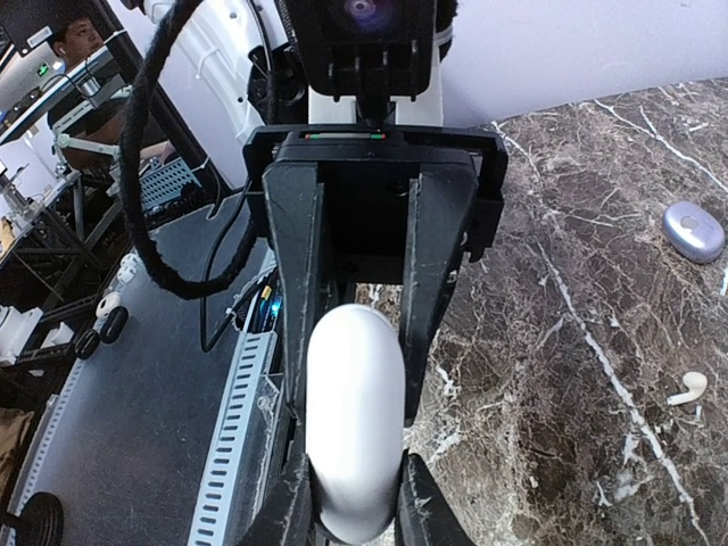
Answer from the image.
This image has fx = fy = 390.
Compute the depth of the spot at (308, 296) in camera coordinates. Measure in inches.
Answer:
4.3 inches.
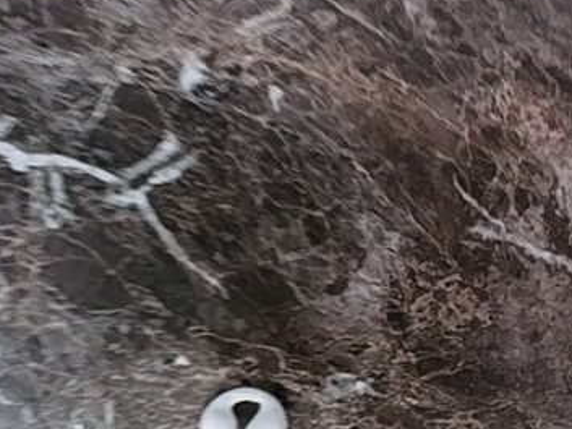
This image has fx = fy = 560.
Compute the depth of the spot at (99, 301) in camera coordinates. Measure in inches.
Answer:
7.0 inches.
